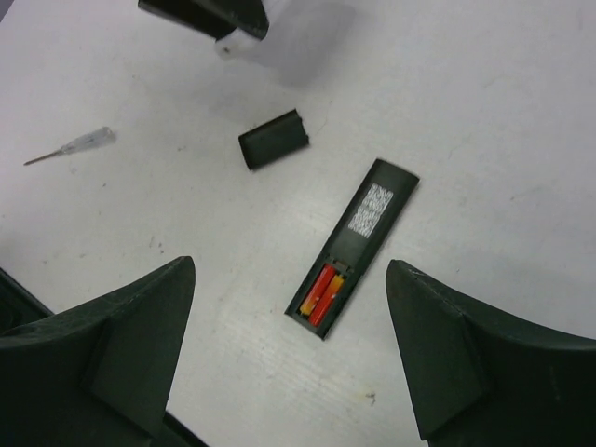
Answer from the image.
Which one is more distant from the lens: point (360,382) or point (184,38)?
point (184,38)
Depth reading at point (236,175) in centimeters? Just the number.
35.2
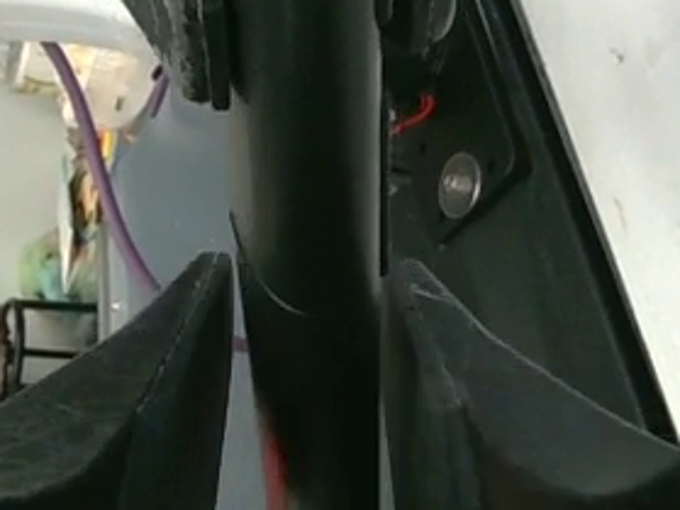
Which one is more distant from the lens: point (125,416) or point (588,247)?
point (588,247)
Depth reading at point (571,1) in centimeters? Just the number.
39.7
